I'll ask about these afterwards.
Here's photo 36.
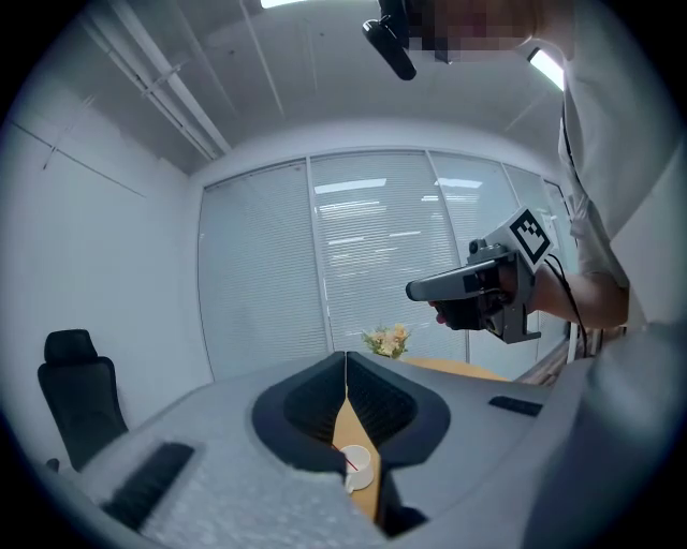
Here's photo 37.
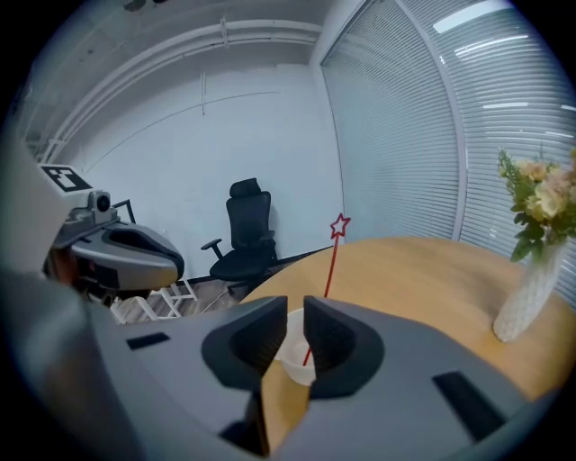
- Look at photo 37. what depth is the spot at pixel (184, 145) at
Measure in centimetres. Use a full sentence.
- The camera sees the spot at pixel (184, 145) at a depth of 115.9 centimetres.
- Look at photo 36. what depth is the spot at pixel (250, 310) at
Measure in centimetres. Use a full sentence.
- From where the picture was taken, the spot at pixel (250, 310) is about 112.5 centimetres away.
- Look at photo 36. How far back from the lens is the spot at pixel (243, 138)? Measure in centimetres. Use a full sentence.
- The distance between the lens and the spot at pixel (243, 138) is 124.2 centimetres.
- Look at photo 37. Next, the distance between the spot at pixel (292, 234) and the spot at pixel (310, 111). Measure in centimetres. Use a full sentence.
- The spot at pixel (310, 111) lies at a distance from the spot at pixel (292, 234) of about 151.9 centimetres.
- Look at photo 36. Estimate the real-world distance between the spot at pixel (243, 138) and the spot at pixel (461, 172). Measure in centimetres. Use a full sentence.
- The 3D distance between the spot at pixel (243, 138) and the spot at pixel (461, 172) comes to 225.0 centimetres.
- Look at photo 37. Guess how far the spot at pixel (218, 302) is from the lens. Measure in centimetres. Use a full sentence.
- Measured from the camera, the spot at pixel (218, 302) is 127.5 centimetres away.
